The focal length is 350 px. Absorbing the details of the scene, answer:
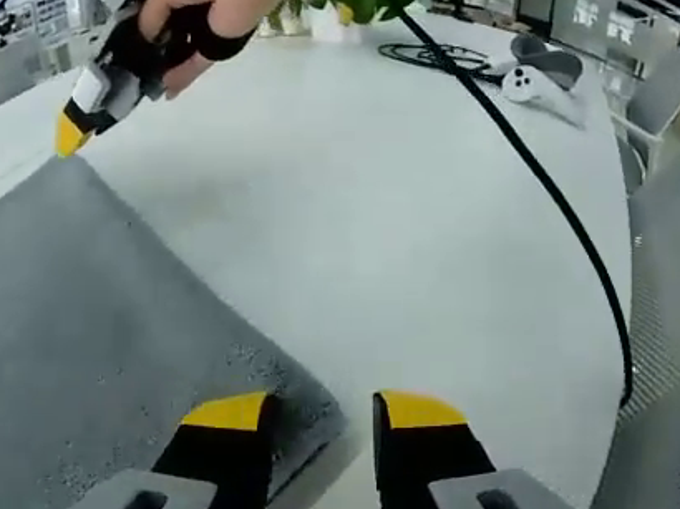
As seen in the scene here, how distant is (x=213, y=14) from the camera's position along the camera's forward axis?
0.143m

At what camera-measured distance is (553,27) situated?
14.227ft

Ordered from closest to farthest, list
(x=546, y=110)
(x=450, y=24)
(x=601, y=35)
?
(x=546, y=110) → (x=450, y=24) → (x=601, y=35)

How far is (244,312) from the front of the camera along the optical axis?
0.167 metres

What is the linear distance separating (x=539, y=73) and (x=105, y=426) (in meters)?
0.593

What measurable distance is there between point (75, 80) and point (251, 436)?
85.3cm

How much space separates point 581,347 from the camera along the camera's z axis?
15.5cm

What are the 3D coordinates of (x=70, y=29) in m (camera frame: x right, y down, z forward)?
(-2.559, -2.073, 2.039)

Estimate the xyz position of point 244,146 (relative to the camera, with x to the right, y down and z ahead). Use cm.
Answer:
(-8.3, -9.3, 28.7)

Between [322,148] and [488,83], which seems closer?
[322,148]

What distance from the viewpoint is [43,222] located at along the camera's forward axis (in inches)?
7.97

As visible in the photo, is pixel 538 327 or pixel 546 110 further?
pixel 546 110

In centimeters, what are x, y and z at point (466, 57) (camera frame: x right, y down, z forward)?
(26.8, -41.0, 61.9)

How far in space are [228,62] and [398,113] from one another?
0.346 m

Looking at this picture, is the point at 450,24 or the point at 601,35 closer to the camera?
the point at 450,24

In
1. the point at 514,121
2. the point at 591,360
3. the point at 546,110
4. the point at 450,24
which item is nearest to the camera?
the point at 591,360

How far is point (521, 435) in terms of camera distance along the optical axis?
124mm

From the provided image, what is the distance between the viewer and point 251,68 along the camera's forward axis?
47.3 centimetres

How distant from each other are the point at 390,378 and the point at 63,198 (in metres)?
0.281

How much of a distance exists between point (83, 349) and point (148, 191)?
0.457 feet

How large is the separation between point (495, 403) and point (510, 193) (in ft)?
0.587

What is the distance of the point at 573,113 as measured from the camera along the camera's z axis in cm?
39.3

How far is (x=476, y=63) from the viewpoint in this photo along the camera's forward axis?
0.592m
